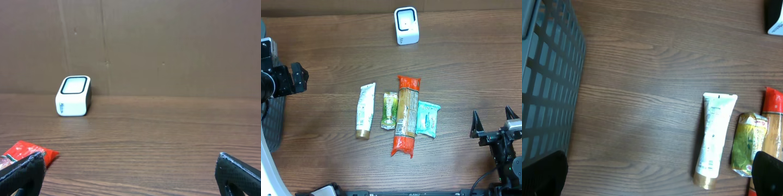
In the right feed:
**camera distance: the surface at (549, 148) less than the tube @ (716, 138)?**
yes

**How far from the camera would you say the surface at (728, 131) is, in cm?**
42.6 cm from the camera.

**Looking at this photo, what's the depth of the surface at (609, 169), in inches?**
15.6 in, roughly.

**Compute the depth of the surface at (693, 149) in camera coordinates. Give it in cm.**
Close to 41.4 cm.

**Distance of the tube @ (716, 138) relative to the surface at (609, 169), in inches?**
Best guess: 9.7 in.

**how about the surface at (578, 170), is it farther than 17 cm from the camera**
yes

